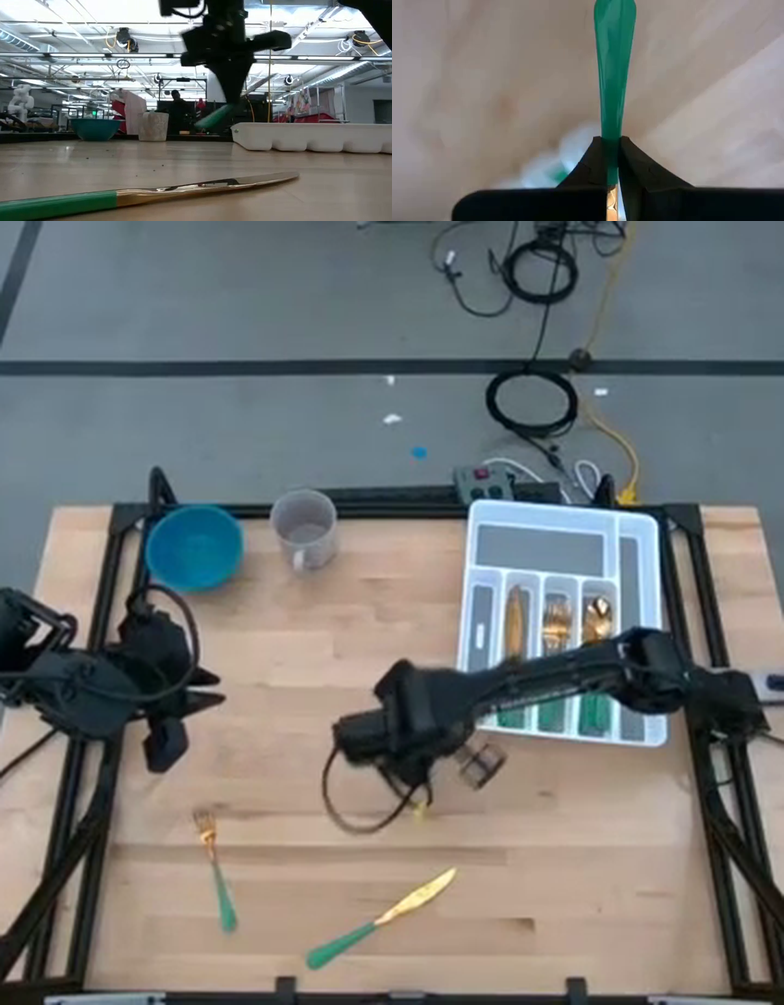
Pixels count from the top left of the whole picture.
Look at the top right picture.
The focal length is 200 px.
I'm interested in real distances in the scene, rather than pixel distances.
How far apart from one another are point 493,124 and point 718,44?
0.213 metres

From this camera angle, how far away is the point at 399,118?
6.86 inches

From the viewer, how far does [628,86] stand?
18.1 centimetres

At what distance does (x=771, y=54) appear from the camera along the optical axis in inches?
6.97

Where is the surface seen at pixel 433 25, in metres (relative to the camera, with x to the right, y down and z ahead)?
(-0.109, -0.060, 0.138)

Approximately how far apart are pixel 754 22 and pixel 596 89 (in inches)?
5.48

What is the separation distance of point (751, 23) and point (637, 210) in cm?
18.3

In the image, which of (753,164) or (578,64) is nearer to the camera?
(578,64)

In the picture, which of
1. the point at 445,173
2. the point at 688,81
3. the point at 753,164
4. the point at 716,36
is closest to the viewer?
the point at 716,36

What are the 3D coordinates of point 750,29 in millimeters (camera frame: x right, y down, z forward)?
(133, -68, 162)

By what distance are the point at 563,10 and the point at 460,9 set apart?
69 mm

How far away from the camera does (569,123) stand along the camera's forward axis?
0.198 meters

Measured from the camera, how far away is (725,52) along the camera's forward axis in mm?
171

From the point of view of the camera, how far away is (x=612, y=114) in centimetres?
11.0

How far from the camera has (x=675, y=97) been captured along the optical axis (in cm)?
19.3

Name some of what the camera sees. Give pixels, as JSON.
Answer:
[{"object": "teal handle", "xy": [614, 73]}]

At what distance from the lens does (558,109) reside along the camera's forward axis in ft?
0.614

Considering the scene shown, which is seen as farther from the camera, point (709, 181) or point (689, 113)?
point (709, 181)
